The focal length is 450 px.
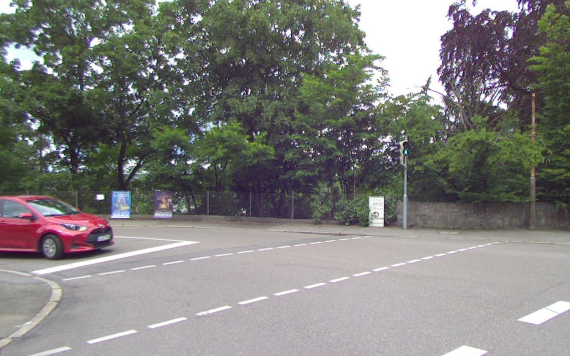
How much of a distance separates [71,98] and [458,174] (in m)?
17.4

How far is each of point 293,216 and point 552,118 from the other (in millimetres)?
12114

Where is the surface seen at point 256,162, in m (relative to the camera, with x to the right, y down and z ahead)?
(-1.18, -0.61, 19.27)

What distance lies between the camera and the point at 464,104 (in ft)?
74.4

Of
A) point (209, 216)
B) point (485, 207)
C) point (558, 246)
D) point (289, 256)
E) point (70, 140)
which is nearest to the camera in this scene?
point (289, 256)

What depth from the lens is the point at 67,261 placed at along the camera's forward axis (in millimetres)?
10578

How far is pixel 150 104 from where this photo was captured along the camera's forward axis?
997 inches

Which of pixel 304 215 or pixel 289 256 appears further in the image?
pixel 304 215

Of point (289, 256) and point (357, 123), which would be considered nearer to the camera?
point (289, 256)

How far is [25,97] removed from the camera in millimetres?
21369

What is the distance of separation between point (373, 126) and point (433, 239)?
6.27 metres

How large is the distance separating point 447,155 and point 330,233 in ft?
18.7

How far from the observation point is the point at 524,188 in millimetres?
17237

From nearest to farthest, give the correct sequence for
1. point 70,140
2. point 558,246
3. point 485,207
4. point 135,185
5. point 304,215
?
point 558,246
point 485,207
point 304,215
point 70,140
point 135,185

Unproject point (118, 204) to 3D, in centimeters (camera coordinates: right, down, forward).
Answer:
(-752, 114, 2077)

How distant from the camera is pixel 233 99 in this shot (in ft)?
61.3

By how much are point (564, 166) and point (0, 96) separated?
992 inches

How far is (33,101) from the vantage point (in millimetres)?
21744

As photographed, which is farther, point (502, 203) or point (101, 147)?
point (101, 147)

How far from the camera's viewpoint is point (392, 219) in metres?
17.8

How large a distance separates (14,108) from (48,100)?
5.07ft

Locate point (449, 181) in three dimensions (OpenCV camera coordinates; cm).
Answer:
(654, 15, 1766)

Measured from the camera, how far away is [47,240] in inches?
432
